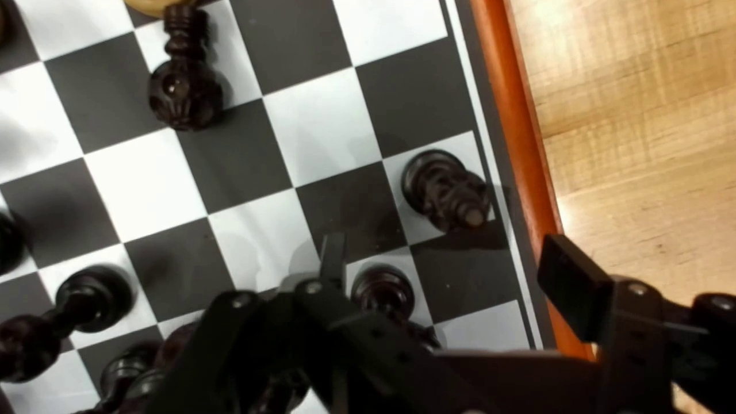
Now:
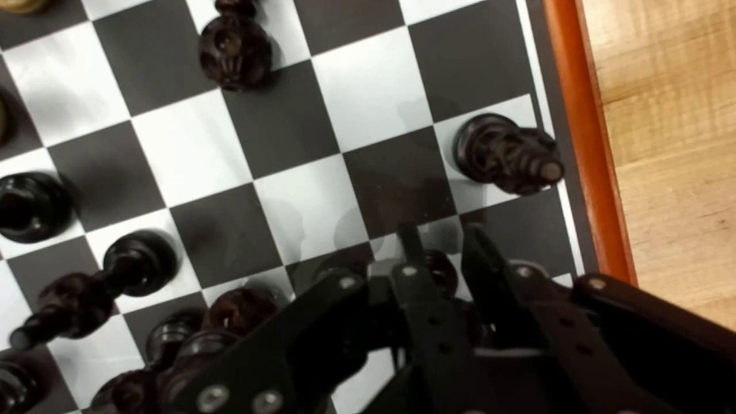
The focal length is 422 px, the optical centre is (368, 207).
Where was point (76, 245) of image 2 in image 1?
[29, 281]
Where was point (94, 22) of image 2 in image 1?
[45, 62]
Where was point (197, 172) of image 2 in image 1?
[151, 207]
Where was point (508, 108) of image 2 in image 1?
[452, 145]
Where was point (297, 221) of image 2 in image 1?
[252, 254]
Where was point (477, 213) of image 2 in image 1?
[427, 244]
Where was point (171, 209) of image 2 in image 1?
[125, 244]
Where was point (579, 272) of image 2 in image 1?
[526, 299]
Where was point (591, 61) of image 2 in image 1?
[530, 99]
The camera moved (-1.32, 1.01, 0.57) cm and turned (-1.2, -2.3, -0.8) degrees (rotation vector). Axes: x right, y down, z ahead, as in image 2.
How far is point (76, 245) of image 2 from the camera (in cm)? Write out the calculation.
In image 1: (29, 281)
Lens distortion: small
Without the rotation = (29, 281) rotated by (1.2, 2.3, 0.8) degrees = (56, 265)
Disparity in x = 56 − 76 = -20 px
Pixels from centre = 56 − 368 = -312 px
Depth = (focal length × move right − pixels from centre × move ahead) ÷ disparity = (422 × (-1.32) − (-312) × 0.57) ÷ (-20) = (-557.04 − (-177.84)) ÷ (-20) = -379.2 ÷ (-20) = 19.0 cm
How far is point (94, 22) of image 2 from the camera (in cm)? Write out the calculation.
In image 1: (45, 62)
Lens distortion: small
Without the rotation = (45, 62) rotated by (1.2, 2.3, 0.8) degrees = (71, 52)
Disparity in y = 52 − 22 = 30 px
Pixels from centre = 52 − 207 = -155 px
Depth = (focal length × move down − pixels from centre × move ahead) ÷ disparity = (422 × 1.01 − (-155) × 0.57) ÷ 30 = (426.22 − (-88.35)) ÷ 30 = 514.57 ÷ 30 = 17.2 cm
